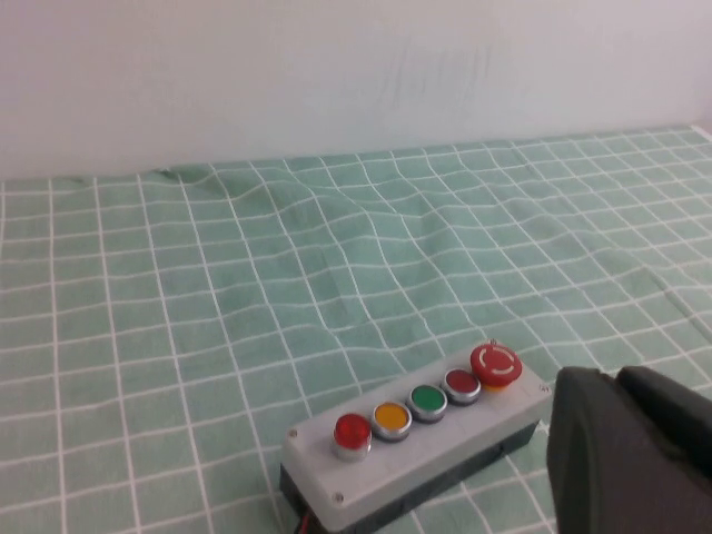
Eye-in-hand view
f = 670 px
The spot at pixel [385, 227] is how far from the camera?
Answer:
29.3 inches
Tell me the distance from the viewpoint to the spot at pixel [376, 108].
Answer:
32.6 inches
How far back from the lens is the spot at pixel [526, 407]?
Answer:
19.6 inches
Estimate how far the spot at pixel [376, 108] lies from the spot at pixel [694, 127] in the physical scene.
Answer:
19.7 inches
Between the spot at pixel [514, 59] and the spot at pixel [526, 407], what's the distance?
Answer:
20.0 inches
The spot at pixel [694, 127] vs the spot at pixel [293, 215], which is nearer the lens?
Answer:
the spot at pixel [293, 215]
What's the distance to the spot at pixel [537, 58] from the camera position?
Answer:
33.6 inches
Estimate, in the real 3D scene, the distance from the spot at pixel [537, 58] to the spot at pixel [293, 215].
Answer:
14.9 inches
